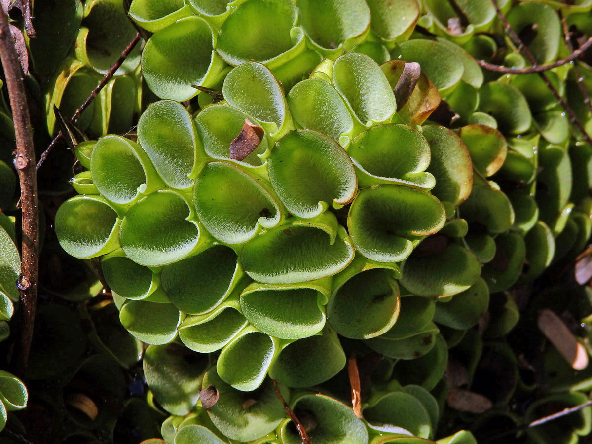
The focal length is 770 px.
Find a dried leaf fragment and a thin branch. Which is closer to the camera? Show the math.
Dried leaf fragment: at (562, 339), depth ~ 16.6 cm
Thin branch: at (92, 95), depth ~ 13.2 cm
Depths: 13.2 < 16.6
Closer to the camera: thin branch
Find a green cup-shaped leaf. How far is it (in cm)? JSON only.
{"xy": [295, 254], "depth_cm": 12.0}
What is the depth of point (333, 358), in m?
0.129
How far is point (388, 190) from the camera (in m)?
0.120
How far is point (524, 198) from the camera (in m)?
0.154
